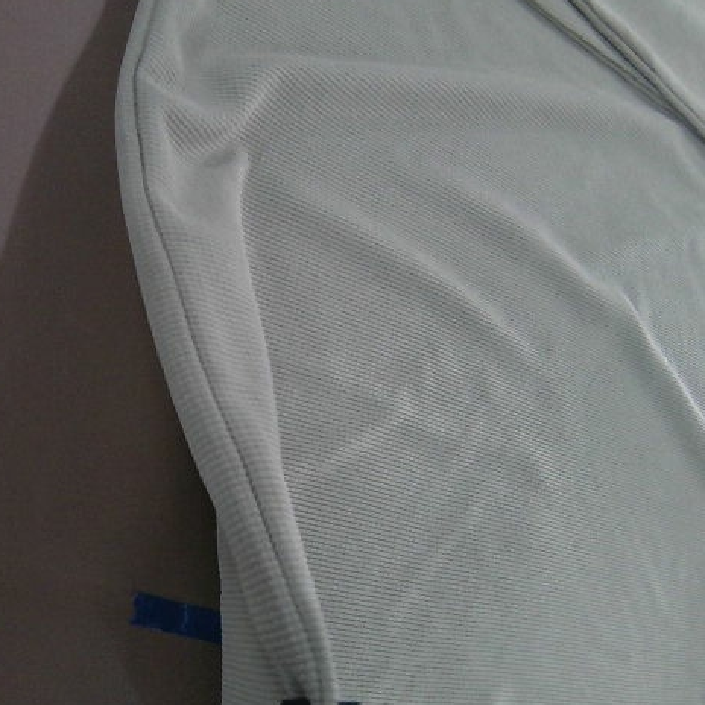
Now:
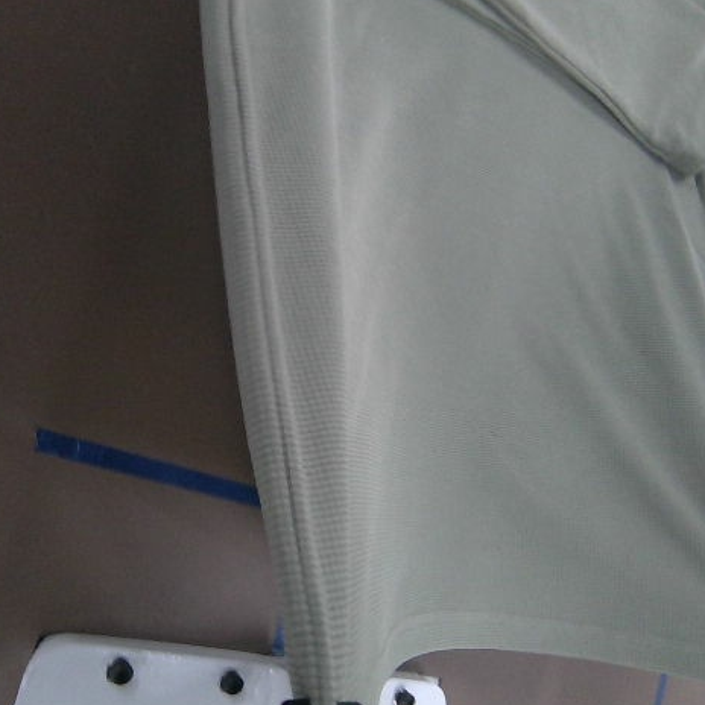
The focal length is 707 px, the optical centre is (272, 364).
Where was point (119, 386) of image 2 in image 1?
hidden
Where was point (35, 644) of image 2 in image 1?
out of view
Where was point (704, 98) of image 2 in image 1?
out of view
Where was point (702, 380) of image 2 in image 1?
out of view
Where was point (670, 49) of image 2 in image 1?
out of view
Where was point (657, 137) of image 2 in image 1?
out of view
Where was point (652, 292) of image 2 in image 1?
out of view
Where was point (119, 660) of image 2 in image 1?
out of view
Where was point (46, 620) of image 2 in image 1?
out of view
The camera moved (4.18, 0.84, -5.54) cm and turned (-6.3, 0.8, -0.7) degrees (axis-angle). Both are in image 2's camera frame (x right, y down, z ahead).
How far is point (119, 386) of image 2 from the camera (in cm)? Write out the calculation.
In image 1: hidden, so can't triangulate
Depth ~ 29.9 cm
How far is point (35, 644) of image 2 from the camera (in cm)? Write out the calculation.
In image 1: out of view, so can't triangulate
Depth ~ 28.3 cm
